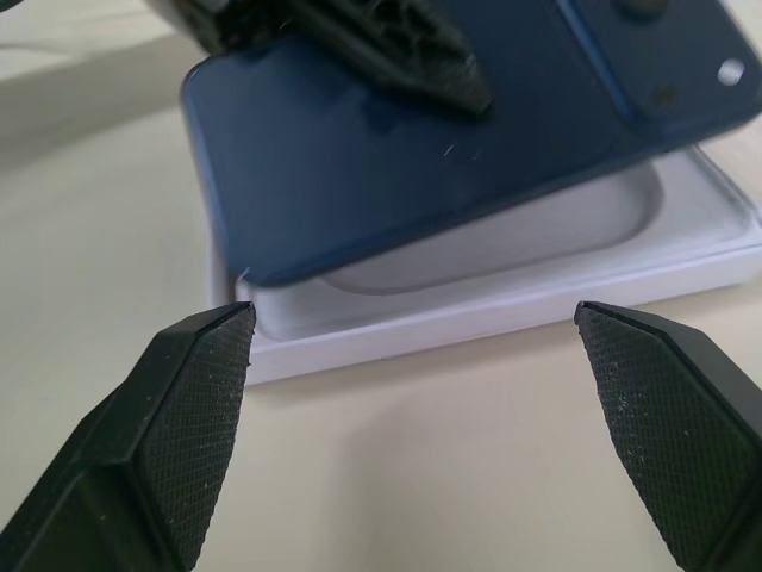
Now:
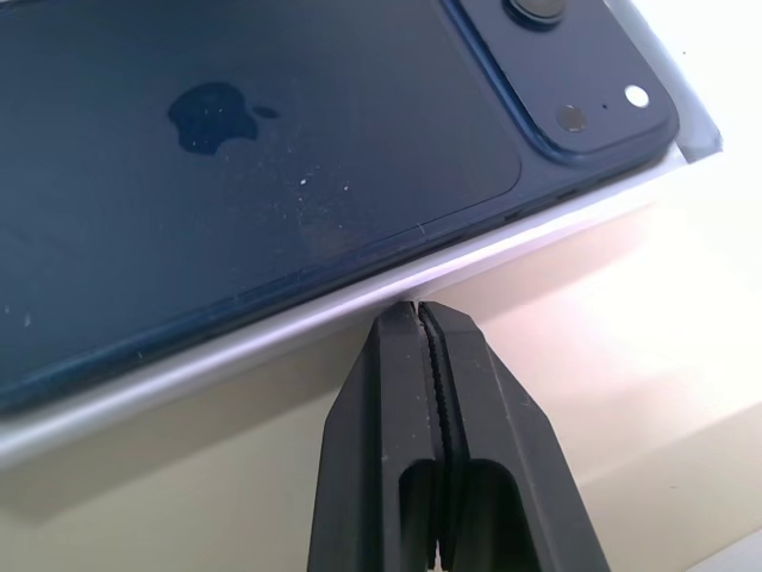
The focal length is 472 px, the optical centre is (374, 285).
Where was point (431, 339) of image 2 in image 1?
on the gripper
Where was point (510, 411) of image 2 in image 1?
on the gripper
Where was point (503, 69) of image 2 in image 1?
moved
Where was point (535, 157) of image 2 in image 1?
moved
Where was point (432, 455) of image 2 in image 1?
on the gripper
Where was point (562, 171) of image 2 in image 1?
moved
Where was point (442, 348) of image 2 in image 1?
on the gripper
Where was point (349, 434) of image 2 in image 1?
on the gripper
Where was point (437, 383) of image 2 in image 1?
on the gripper
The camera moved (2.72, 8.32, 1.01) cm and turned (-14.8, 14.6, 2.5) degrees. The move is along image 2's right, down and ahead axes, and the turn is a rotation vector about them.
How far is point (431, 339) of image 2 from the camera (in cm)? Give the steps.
Same point in image 1: it moves with the camera, so can't triangulate
Estimated depth ≈ 7.5 cm
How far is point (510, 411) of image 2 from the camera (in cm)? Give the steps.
Same point in image 1: it moves with the camera, so can't triangulate
Estimated depth ≈ 6.5 cm
